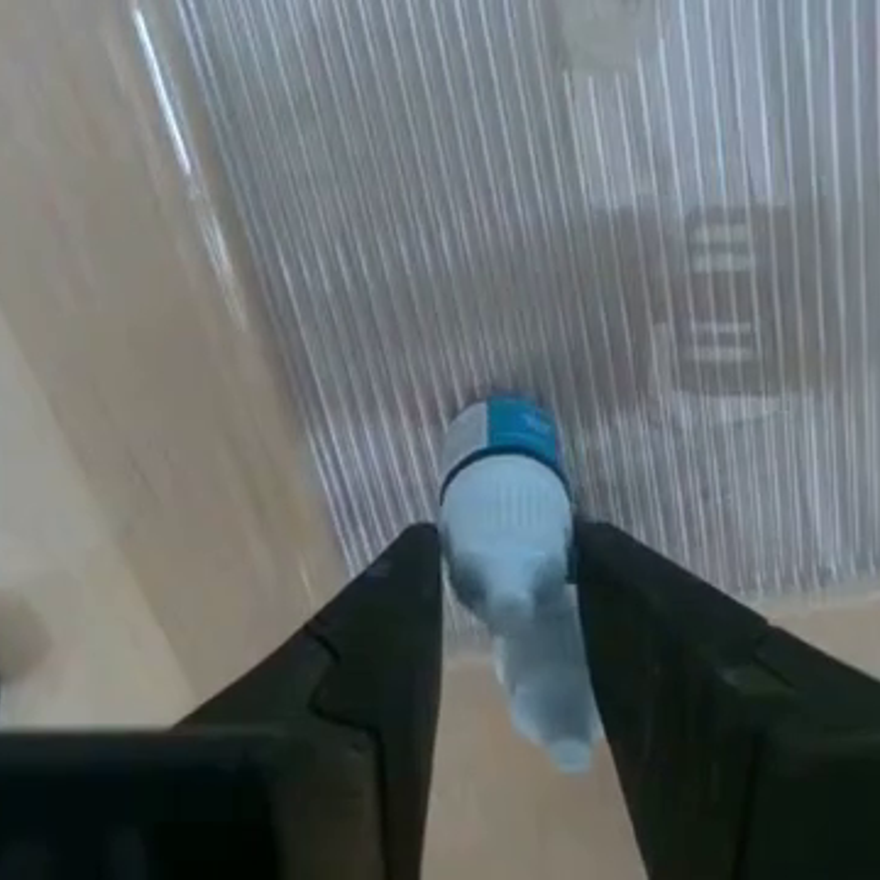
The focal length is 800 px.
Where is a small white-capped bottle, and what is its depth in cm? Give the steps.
Pixel: (504, 517)
Edge pixels: (459, 594), (566, 580)
Size in pixels = √((566 − 459)² + (594 − 580)²) = 108 px
Real size ≈ 1.3 cm
Depth = focal length × real size / size in pixels = 800 × 1.3 / 108 = 9.6 cm
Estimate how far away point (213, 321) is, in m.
0.13
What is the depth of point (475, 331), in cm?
13.1
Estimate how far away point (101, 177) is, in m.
0.12
